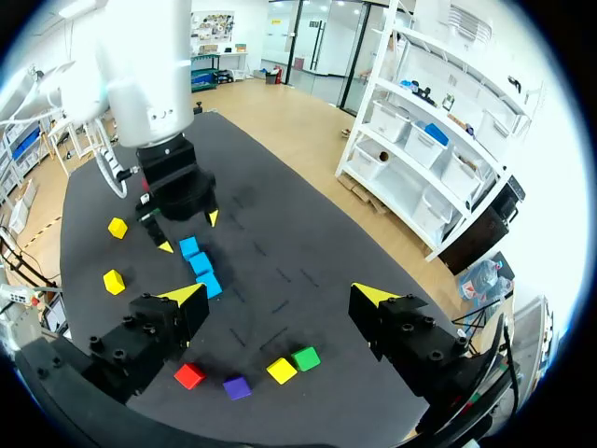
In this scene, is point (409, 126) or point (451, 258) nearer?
point (409, 126)

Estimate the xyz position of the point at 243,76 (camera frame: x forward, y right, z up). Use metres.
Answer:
(3.093, -0.835, 2.797)

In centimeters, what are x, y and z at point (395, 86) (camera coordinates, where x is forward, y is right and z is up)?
(95.5, 73.8, 88.6)

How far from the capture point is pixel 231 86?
295.8 cm

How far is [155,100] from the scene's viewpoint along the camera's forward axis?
5.10 inches

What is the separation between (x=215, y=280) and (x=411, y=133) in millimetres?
1363

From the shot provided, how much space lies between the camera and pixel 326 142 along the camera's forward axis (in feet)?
6.873

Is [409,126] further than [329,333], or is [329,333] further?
[409,126]

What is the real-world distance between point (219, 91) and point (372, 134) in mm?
2719

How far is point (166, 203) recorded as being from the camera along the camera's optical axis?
0.180m

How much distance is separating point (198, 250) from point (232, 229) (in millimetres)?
90

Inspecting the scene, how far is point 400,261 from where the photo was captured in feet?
4.096

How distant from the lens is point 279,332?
274mm

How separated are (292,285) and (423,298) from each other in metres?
0.303

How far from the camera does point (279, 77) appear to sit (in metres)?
3.210

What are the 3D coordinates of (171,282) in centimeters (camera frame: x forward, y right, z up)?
(29.1, -20.2, -11.3)

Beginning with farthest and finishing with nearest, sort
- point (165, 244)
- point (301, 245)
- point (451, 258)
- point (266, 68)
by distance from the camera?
point (266, 68) → point (451, 258) → point (301, 245) → point (165, 244)

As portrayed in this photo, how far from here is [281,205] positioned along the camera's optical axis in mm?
439

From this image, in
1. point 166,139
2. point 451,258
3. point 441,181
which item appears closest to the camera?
point 166,139

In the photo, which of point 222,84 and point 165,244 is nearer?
point 165,244

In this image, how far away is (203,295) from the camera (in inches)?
4.07

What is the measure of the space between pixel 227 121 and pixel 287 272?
607 mm

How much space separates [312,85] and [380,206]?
2889 mm
